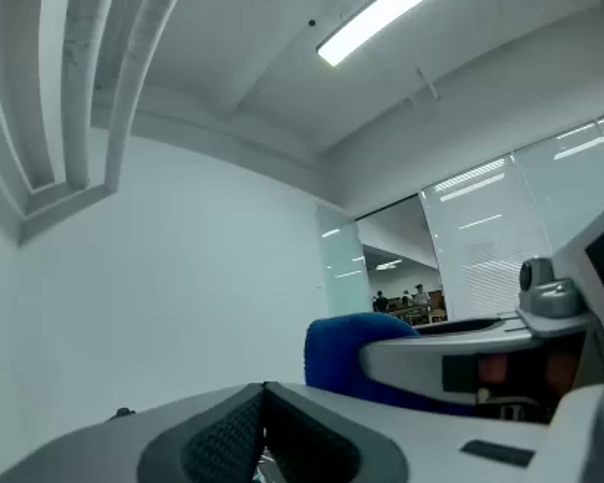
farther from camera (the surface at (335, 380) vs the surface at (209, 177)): The surface at (209, 177)
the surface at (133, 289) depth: 3 ft
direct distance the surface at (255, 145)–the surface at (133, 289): 7 ft
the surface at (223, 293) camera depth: 5 ft
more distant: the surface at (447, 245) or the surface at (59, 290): The surface at (447, 245)
